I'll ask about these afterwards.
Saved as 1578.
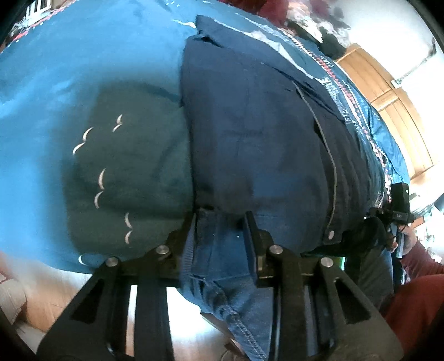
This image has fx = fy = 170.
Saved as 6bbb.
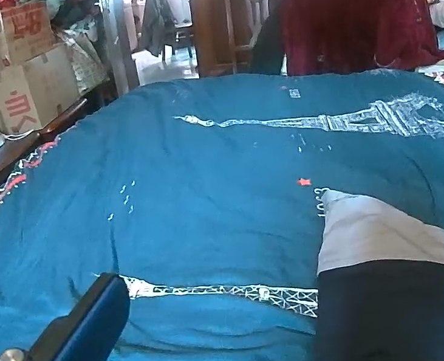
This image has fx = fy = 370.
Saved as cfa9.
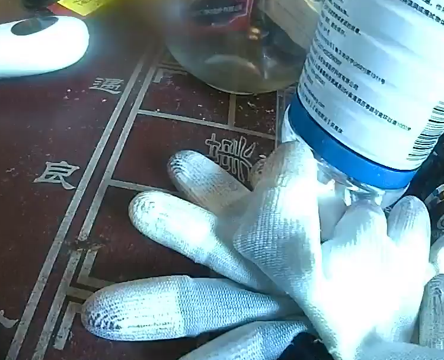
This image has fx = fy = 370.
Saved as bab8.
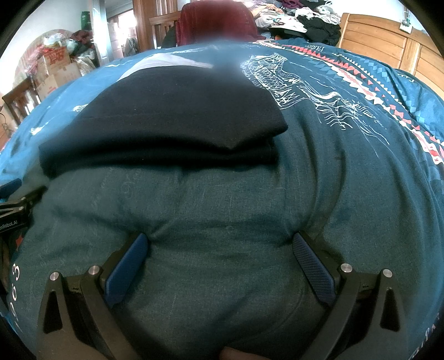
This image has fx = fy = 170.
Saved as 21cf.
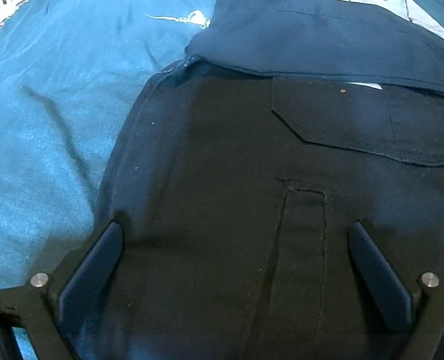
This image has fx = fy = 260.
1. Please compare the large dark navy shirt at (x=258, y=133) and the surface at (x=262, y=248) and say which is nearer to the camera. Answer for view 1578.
surface at (x=262, y=248)
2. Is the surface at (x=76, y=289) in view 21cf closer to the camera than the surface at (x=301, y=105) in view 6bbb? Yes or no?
yes
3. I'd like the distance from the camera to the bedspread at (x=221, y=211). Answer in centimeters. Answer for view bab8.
9.4
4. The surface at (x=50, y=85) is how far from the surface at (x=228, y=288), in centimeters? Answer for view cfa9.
14.8
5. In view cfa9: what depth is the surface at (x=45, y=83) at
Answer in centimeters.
18.1
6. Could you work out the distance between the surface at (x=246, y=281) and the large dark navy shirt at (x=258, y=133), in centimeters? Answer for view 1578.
14.8
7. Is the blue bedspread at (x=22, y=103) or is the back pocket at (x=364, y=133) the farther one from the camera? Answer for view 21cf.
blue bedspread
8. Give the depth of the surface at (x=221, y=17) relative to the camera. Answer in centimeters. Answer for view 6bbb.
196.0
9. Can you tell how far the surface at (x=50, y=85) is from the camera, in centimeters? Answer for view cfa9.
18.1
